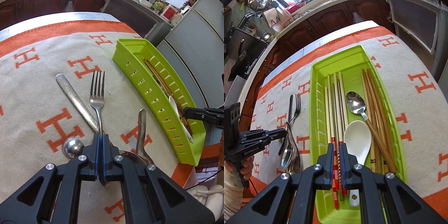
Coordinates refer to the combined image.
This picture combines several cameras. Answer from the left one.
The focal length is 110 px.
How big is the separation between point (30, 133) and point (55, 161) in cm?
4.6

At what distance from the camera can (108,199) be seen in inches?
4.38

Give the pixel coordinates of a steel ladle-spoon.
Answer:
[141,131]

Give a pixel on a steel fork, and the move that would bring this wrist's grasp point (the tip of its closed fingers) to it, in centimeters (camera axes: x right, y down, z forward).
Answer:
(97, 96), offset (-0.9, -5.3, 2.3)

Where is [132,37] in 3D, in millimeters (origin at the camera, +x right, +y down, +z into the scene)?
(72, -242, 283)

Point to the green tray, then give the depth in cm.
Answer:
(154,103), 17.8 cm

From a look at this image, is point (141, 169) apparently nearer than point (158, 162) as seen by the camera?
Yes

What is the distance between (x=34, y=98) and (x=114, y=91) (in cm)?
12.3

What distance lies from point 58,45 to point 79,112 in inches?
5.68

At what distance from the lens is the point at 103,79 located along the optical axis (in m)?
0.171

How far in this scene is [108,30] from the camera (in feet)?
0.815

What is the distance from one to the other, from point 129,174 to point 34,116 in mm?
125

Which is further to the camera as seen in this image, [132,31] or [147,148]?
[132,31]

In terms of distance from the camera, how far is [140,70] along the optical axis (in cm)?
16.5

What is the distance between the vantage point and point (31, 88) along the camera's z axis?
11.6 cm

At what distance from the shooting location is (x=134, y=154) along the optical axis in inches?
5.42

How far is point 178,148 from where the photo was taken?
17.5 centimetres

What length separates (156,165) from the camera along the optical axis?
0.526ft

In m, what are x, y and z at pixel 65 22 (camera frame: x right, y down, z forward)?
(-0.121, -0.244, 0.191)

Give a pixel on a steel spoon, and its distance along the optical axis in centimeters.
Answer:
[72, 101], 13.7 centimeters

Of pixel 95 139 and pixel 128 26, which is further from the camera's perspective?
pixel 128 26
